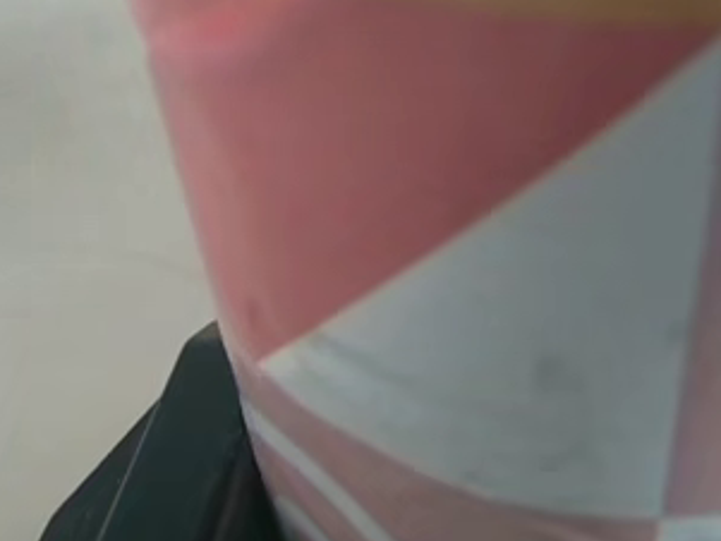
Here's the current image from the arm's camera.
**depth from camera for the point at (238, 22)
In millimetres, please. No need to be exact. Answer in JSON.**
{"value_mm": 49}

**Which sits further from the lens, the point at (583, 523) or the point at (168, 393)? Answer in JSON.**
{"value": "point at (168, 393)"}

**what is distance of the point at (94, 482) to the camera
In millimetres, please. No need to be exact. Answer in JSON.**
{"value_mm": 68}

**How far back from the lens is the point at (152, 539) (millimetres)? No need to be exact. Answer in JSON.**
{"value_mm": 62}

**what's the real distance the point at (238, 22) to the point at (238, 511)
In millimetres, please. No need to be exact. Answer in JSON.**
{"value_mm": 32}

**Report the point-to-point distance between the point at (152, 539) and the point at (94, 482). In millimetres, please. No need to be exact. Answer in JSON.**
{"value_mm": 8}

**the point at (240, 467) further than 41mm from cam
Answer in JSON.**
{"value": true}

